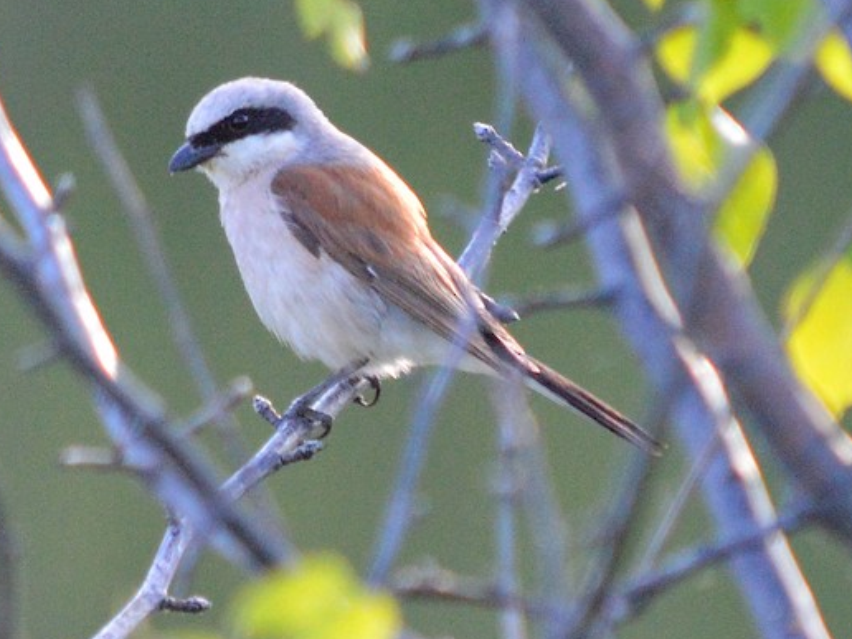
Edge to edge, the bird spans 5.6 centimetres.
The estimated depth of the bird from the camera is 92.5 centimetres.
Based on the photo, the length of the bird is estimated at 16.3 centimetres.
